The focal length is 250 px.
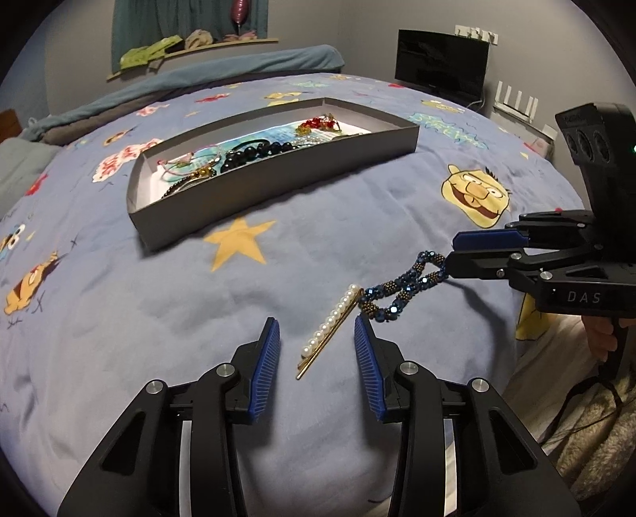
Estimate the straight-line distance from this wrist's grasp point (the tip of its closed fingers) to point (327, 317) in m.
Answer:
0.008

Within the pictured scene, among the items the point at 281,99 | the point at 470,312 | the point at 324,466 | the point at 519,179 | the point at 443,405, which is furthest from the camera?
the point at 281,99

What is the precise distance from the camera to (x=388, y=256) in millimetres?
161

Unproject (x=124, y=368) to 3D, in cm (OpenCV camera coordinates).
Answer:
(-10.9, 5.9, 9.6)

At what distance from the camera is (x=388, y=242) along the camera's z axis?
16.7cm

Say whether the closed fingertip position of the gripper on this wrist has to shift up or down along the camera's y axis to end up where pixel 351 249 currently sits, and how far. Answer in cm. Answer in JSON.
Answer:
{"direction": "up", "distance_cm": 4.4}

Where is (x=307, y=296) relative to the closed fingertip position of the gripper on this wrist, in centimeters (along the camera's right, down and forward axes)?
(-0.6, -1.5, 1.1)

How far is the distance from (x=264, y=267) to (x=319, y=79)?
39.04 inches

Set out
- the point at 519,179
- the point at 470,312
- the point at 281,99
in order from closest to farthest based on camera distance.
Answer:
the point at 470,312 → the point at 519,179 → the point at 281,99

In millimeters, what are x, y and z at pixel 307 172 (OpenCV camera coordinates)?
(-9, -73, 188)

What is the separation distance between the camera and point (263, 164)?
161 mm

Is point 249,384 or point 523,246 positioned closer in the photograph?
point 249,384

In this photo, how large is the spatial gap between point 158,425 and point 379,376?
0.074 meters

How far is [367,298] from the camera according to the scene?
5.67 inches

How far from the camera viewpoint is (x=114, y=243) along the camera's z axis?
0.157 meters

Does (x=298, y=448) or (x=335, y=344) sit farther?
(x=335, y=344)

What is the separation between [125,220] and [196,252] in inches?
4.48

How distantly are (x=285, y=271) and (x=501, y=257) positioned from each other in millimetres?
134

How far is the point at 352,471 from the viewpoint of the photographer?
0.082m

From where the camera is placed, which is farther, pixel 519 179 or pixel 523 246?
pixel 519 179

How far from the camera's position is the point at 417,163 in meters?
0.225

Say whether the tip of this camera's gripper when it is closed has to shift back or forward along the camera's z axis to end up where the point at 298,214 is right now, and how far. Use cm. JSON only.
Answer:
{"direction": "forward", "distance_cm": 4.5}

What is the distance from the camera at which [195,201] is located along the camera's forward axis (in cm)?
14.9

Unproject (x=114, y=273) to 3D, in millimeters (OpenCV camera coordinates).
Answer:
(-150, 8, 134)

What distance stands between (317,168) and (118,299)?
0.593 feet

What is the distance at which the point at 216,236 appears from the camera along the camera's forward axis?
0.524 feet

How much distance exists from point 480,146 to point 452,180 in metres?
0.229
